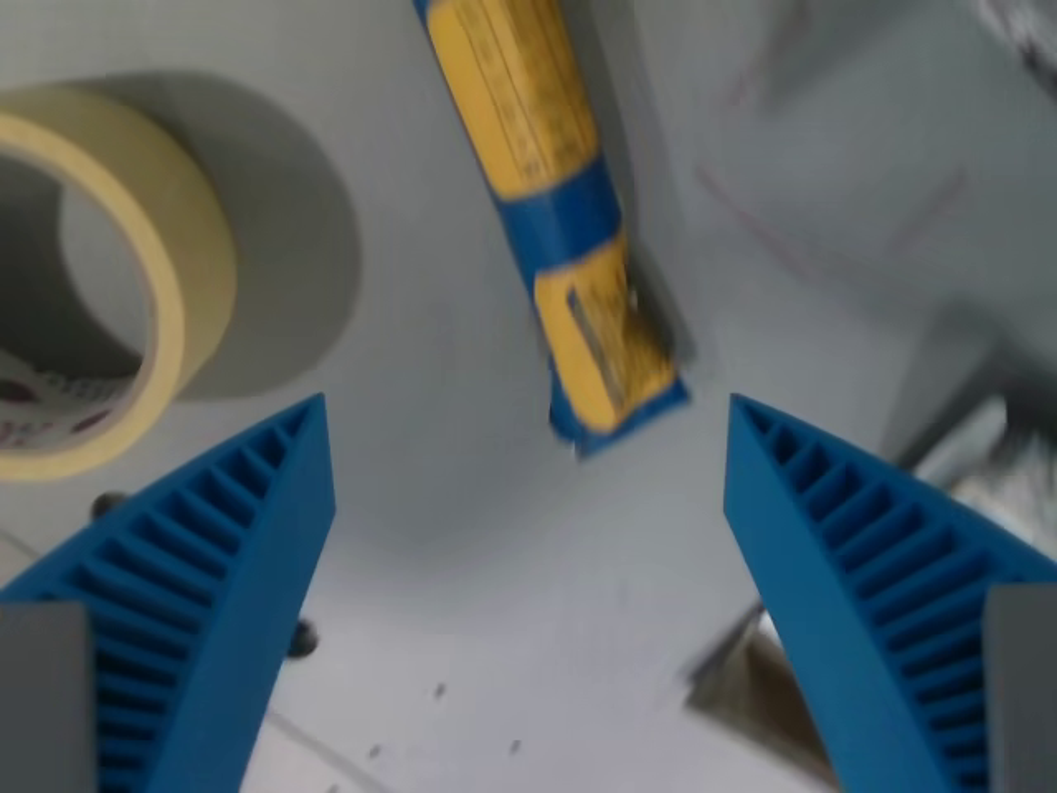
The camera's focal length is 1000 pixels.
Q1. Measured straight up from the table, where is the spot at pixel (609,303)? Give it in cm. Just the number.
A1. 3

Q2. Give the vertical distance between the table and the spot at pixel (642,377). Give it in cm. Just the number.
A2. 3

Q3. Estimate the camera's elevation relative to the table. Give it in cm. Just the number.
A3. 29

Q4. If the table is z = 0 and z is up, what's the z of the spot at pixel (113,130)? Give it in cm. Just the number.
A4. 2

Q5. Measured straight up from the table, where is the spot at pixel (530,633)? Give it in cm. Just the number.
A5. 0

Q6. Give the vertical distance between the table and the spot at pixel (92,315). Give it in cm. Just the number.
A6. 0

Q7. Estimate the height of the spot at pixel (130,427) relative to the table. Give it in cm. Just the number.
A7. 5

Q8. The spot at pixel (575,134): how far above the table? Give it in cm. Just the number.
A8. 3

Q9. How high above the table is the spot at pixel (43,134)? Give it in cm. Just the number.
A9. 5

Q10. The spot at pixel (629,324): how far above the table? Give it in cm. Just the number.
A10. 3

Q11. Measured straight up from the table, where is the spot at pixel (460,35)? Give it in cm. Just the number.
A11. 3

